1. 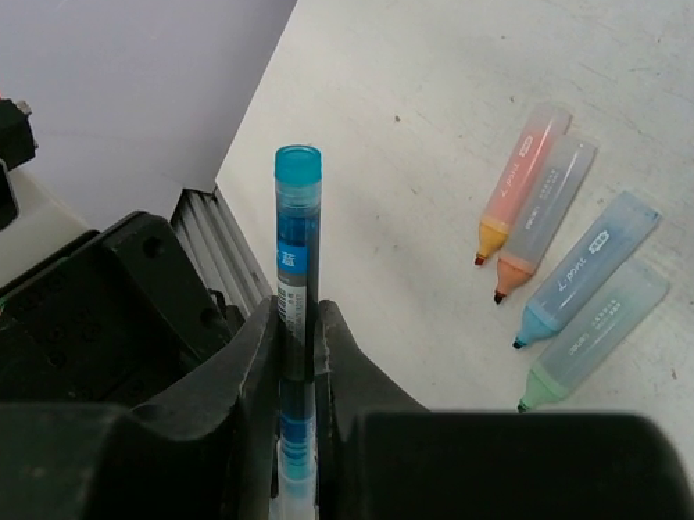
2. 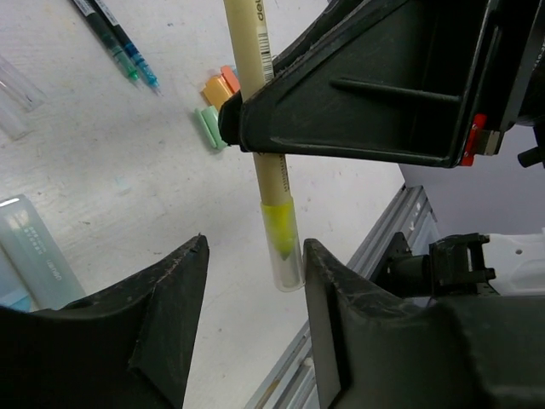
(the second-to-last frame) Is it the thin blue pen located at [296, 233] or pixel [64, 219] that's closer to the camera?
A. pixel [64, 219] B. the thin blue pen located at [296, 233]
B
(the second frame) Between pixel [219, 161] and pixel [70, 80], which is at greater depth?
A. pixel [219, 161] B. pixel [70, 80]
A
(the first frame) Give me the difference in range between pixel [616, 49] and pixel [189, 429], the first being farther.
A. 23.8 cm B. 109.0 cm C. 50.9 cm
A
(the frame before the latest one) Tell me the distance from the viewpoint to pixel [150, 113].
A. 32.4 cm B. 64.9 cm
B
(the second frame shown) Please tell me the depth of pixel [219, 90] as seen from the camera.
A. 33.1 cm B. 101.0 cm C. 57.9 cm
A
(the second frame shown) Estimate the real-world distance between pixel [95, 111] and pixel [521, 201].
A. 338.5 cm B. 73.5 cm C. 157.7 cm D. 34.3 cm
B
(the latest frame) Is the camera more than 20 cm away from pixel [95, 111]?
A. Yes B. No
A
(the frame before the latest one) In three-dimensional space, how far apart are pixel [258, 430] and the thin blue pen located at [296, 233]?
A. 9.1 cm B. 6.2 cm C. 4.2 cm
C
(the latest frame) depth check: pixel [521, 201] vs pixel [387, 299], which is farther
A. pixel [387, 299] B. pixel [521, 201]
B
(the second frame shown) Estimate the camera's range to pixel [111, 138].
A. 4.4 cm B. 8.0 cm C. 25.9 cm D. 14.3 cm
C
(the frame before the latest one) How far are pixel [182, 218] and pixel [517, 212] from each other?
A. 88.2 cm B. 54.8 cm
B
